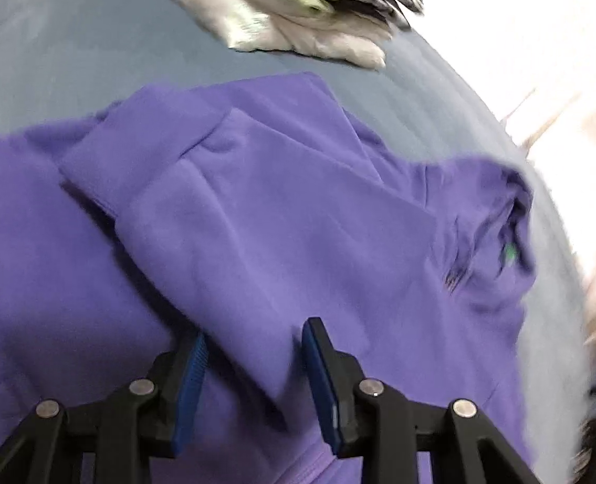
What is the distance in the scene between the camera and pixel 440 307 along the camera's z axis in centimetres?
22.8

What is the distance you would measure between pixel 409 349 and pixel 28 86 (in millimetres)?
306

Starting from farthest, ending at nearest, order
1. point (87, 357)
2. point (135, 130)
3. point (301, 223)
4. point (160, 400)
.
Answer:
point (301, 223) → point (135, 130) → point (87, 357) → point (160, 400)

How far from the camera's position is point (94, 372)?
0.288ft

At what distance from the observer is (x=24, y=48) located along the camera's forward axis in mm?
141

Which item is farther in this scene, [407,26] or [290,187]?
[407,26]

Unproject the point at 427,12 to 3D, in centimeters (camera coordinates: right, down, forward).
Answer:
(51.5, -83.8, 90.3)

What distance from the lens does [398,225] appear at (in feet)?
0.573

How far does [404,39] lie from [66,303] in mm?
804

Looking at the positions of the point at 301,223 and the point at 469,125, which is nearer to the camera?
the point at 301,223

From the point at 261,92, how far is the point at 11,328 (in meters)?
0.181

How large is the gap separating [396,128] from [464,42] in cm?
96.0

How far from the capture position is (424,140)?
0.374 meters

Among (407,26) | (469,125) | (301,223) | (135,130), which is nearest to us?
(135,130)

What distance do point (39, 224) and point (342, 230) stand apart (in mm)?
137

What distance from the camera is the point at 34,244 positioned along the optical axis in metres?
0.093

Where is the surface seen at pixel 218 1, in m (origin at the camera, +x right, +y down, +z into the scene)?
(-0.075, -0.257, 0.265)

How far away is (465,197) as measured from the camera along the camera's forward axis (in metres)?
0.325

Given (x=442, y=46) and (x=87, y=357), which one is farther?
(x=442, y=46)

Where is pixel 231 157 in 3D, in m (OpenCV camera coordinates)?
(-0.028, -0.037, 0.135)

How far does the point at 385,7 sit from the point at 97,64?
32.0 centimetres

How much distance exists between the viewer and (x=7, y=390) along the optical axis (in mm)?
66

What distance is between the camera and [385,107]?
1.185 ft
